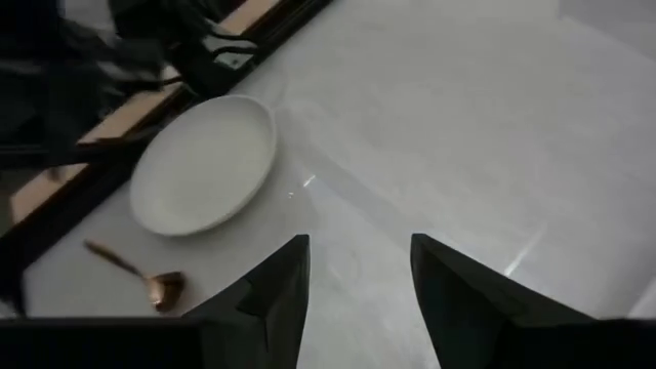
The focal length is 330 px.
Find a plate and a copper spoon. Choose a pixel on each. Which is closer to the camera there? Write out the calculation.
Plate: at (206, 162), depth ≈ 41.1 cm
Copper spoon: at (165, 285), depth ≈ 32.3 cm
Comparison: 32.3 < 41.1
Closer to the camera: copper spoon
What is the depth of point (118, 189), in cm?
44.8
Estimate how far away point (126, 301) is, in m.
0.347
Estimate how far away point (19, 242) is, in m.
0.432
